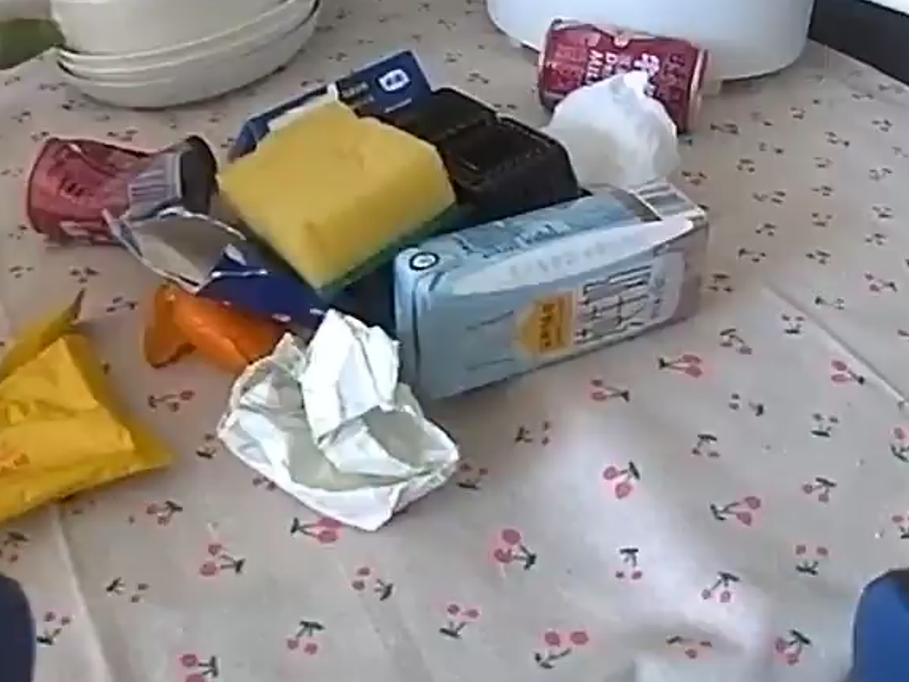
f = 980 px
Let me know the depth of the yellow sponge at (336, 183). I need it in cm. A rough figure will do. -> About 34cm from the camera.
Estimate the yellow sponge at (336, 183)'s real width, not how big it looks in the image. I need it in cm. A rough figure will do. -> Somewhere near 7cm.
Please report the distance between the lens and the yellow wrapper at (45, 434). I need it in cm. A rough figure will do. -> Estimated at 33cm.
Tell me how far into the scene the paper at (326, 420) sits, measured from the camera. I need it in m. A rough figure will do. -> Roughly 0.30m from the viewpoint.
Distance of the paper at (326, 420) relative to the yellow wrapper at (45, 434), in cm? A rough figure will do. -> approx 11cm
